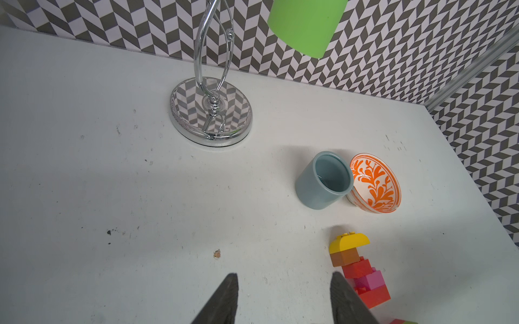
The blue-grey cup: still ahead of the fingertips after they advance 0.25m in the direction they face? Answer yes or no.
No
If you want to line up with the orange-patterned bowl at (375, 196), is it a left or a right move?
Right
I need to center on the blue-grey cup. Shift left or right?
Right
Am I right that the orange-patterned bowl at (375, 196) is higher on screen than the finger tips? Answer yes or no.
Yes
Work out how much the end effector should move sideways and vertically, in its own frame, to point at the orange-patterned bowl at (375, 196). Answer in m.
Right: 0.206m, down: 0.119m
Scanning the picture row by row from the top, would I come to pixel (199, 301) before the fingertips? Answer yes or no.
No
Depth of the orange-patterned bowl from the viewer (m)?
0.376m
